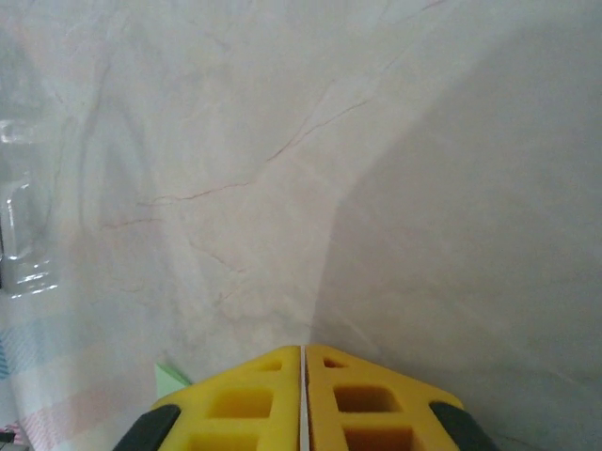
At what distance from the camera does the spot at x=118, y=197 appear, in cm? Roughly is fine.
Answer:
16 cm
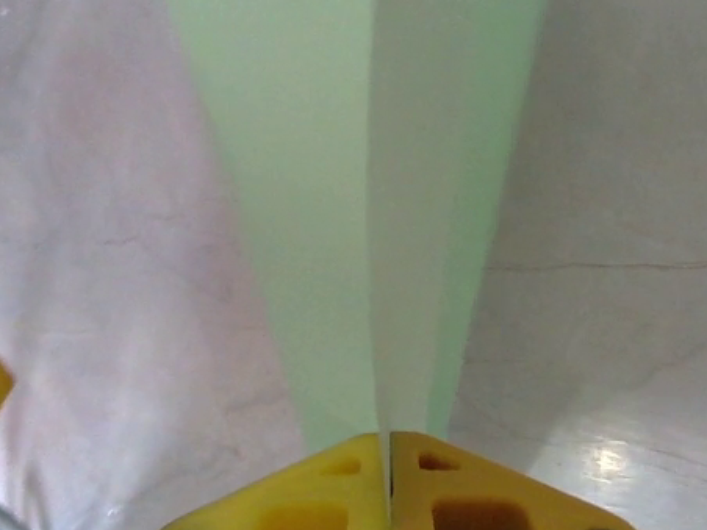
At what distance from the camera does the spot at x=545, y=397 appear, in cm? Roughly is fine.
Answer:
17 cm
